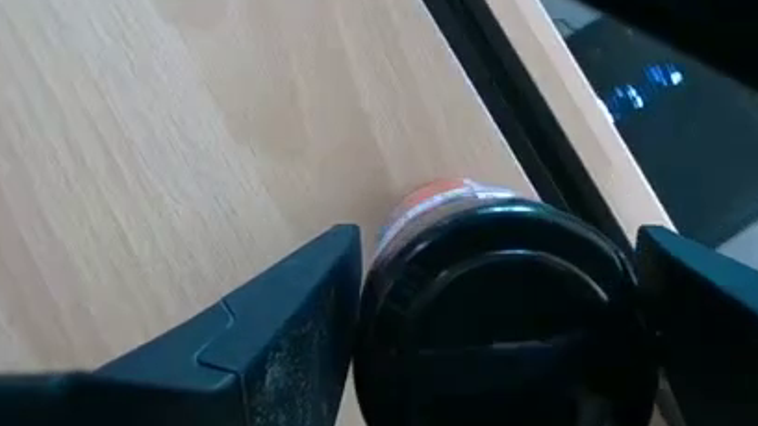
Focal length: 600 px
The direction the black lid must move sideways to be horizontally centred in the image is left.
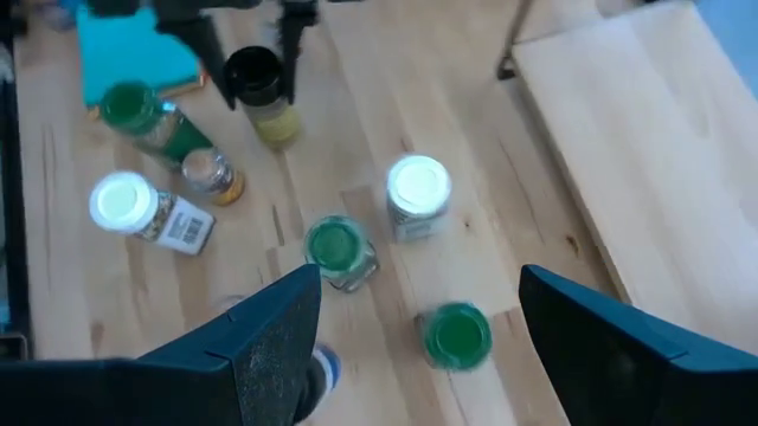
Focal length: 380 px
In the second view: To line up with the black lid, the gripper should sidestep left.
